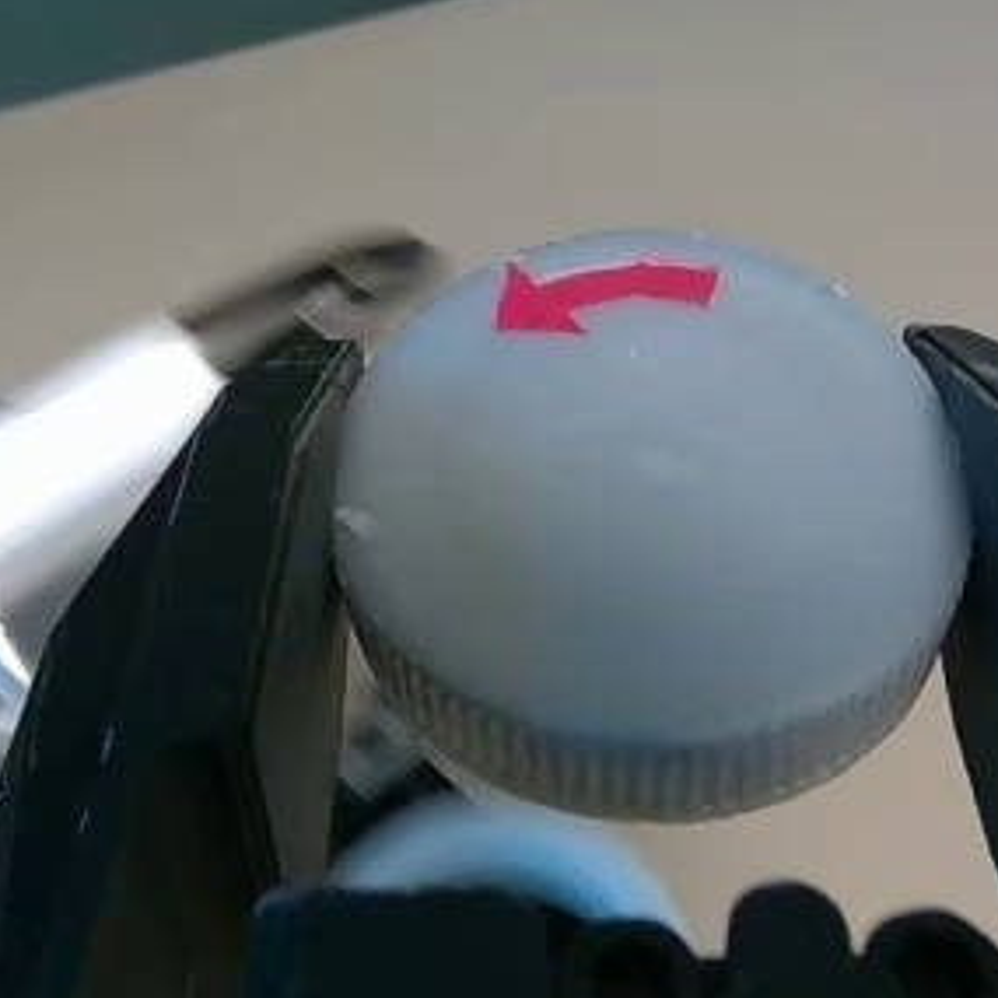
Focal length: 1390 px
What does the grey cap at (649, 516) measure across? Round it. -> Around 5 centimetres.
